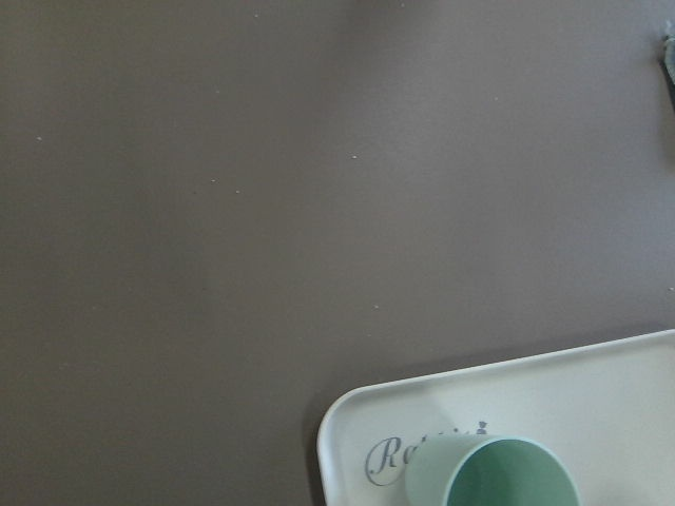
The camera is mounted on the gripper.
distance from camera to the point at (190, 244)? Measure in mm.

315 millimeters.

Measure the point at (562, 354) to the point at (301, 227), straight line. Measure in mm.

204 millimeters.

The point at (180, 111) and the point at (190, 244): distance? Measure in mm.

93 millimeters.

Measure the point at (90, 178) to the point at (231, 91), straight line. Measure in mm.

111 millimeters.

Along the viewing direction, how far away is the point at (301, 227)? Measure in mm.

333 millimeters.

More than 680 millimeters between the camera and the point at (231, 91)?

No.

